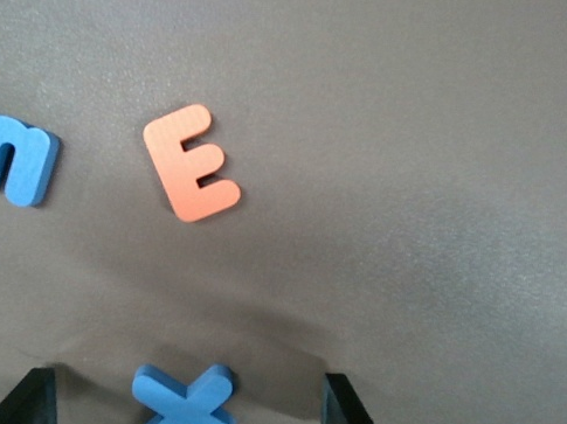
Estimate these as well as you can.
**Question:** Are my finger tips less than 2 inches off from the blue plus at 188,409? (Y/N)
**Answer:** Y

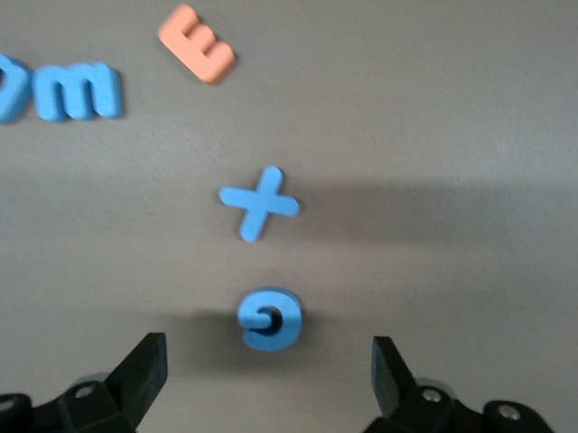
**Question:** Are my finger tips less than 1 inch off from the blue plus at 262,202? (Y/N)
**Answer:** N

